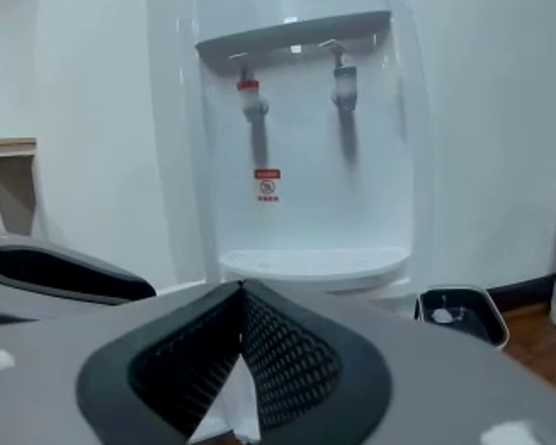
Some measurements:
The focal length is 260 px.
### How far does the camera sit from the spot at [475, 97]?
approx. 52.5 cm

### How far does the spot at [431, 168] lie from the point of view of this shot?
approx. 26.6 cm

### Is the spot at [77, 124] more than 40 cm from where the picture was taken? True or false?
true

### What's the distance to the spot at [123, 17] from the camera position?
approx. 42.5 cm

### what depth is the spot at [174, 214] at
approx. 56.3 cm

